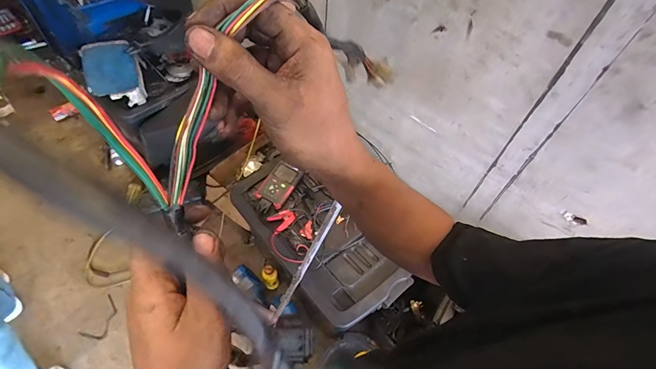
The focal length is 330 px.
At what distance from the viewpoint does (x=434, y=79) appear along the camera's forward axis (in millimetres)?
1074

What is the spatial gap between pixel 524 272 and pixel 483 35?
2.538 feet

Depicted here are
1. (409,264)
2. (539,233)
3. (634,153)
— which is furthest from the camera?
(539,233)

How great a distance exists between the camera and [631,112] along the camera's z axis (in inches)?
27.97

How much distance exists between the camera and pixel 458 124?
1.087 metres

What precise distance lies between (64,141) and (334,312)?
2.107 metres

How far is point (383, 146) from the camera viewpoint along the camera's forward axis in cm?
142.0

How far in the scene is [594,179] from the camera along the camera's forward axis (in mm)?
859

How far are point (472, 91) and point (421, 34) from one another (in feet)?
0.765

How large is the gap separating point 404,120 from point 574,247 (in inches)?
40.58

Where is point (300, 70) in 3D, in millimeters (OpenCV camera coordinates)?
(-17, -67, 196)

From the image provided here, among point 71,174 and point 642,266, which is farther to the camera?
point 71,174

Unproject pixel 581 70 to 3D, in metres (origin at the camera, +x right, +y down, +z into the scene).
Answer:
(0.561, -0.251, 0.730)

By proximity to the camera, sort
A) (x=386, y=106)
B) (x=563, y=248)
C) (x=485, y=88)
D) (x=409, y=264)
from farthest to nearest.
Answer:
(x=386, y=106)
(x=485, y=88)
(x=409, y=264)
(x=563, y=248)

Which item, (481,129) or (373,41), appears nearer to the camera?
(481,129)

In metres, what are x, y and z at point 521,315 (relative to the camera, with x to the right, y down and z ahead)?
(0.153, 0.103, 0.261)

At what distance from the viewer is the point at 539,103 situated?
843mm

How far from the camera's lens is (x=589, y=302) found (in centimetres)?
22.3

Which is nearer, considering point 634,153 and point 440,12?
point 634,153

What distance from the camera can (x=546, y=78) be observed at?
32.63 inches

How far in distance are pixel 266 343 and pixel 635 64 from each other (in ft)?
4.683

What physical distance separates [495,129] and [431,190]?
379 millimetres

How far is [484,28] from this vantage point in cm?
85.3
